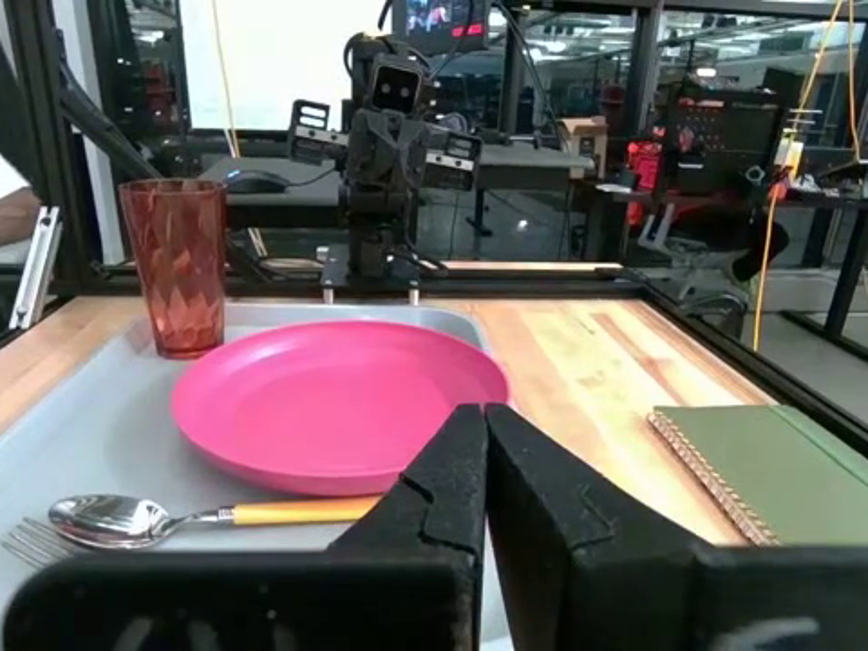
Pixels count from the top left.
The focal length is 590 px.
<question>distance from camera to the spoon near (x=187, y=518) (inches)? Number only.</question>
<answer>14</answer>
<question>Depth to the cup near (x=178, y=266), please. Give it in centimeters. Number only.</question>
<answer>53</answer>
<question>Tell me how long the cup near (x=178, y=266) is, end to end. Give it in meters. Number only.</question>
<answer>0.17</answer>
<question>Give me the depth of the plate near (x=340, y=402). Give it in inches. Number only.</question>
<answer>19</answer>
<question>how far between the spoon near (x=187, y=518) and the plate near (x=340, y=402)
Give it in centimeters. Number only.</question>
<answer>16</answer>
